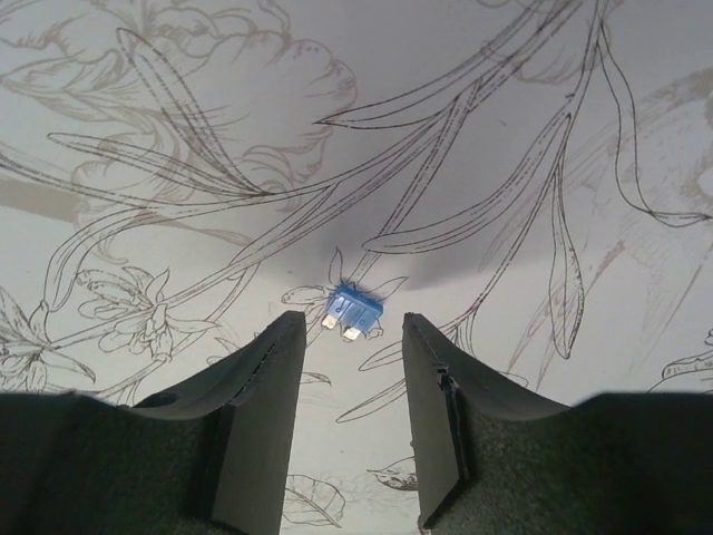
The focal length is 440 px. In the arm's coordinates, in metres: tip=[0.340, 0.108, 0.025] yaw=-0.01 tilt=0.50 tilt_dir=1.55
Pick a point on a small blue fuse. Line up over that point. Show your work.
Small blue fuse: pixel (352, 309)
Going straight down, the gripper lands at: (344, 303)
Gap right in the image ≈ 0.003 m
Gap up in the image ≈ -0.003 m
Image right, in the arm's axes = (cos(yaw), sin(yaw)) = (cos(-0.01), sin(-0.01)) = (1.000, -0.010)
Image up, in the arm's axes = (-sin(yaw), cos(yaw)) = (0.010, 1.000)
Move = gap right × image right + gap up × image up = 0.003 × (1.000, -0.010) + (-0.003) × (0.010, 1.000) = (0.003, -0.003) m
Goal = tip + move = (0.340, 0.108) + (0.003, -0.003) = (0.343, 0.105) m
Distance to move = √(0.003² + (-0.003)²) = 0.004 m
Lined up to begin with (within 0.02 m)? 0.004 < 0.02, so yes
